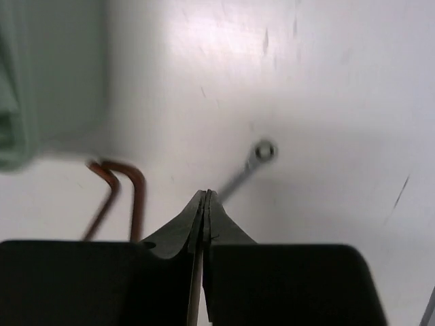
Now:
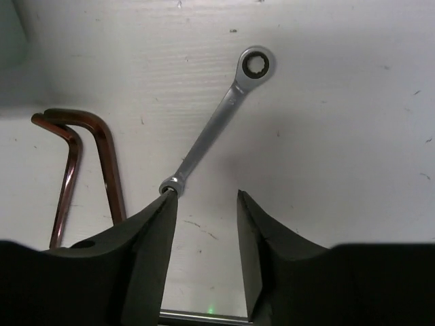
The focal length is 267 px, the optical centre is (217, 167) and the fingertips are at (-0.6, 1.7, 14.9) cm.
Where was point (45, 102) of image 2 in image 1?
[100, 152]
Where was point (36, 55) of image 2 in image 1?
[106, 123]
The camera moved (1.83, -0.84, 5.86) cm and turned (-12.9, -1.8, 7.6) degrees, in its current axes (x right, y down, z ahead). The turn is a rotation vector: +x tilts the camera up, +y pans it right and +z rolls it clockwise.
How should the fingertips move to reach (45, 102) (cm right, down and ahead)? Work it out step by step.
Match in image 1: (100, 152)
Lens distortion: small
Corrected for the turn = (100, 152) rotated by (12.9, 1.8, -7.6) degrees = (101, 106)
Shift in x = 101 - 45 = 56 px
Pixels from centre = 101 - 217 = -116 px
Depth = (focal length * move right - pixels from centre * move ahead) / shift = (267 * 1.83 - (-116) * 5.86) / 56 = (488.61 - (-679.76)) / 56 = 1168.37 / 56 = 20.9 cm
Right of the camera ≈ -13.7 cm
Down from the camera ≈ -5.2 cm
Offset = (right, down, depth) - fingertips = (-13.7, -5.2, 20.9) - (-0.6, 1.7, 14.9) = (-13.1, -6.9, 6.0) cm
Would the fingertips close on that exact spot? no
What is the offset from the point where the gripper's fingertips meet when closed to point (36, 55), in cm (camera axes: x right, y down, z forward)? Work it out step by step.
Match in image 1: (106, 123)
Lens distortion: small
Corrected for the turn = (106, 123) rotated by (12.9, 1.8, -7.6) degrees = (100, 75)
Shift in x = 100 - 36 = 64 px
Pixels from centre = 100 - 217 = -117 px
Depth = (focal length * move right - pixels from centre * move ahead) / shift = (267 * 1.83 - (-117) * 5.86) / 64 = (488.61 - (-685.62)) / 64 = 1174.23 / 64 = 18.3 cm
Right of the camera ≈ -12.6 cm
Down from the camera ≈ -7.8 cm
Offset = (right, down, depth) - fingertips = (-12.6, -7.8, 18.3) - (-0.6, 1.7, 14.9) = (-12.0, -9.5, 3.4) cm
Would the fingertips close on that exact spot? no
